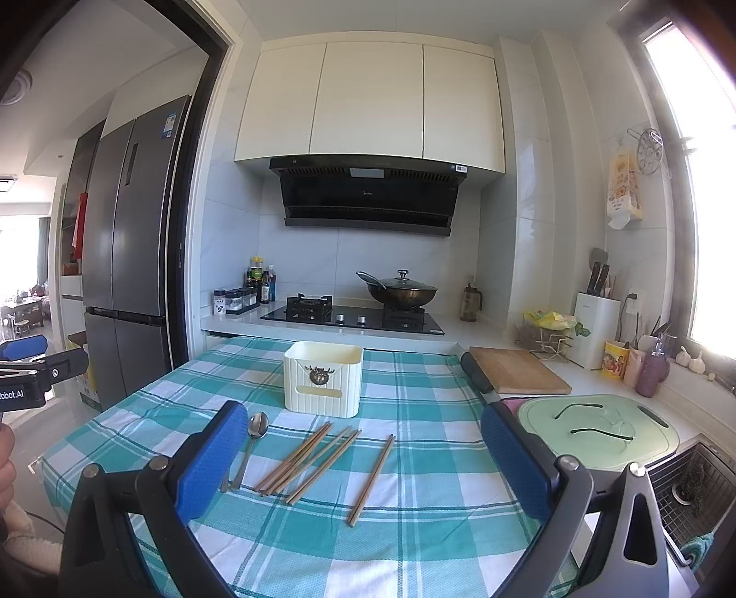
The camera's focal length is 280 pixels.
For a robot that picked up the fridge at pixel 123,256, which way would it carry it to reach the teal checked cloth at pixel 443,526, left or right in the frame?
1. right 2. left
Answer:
1
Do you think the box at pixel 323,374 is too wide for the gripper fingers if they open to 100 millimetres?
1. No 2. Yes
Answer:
2
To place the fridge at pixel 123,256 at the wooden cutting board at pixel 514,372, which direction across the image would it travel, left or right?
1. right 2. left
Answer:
1
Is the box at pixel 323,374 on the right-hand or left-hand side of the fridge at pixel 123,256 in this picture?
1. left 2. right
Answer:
2
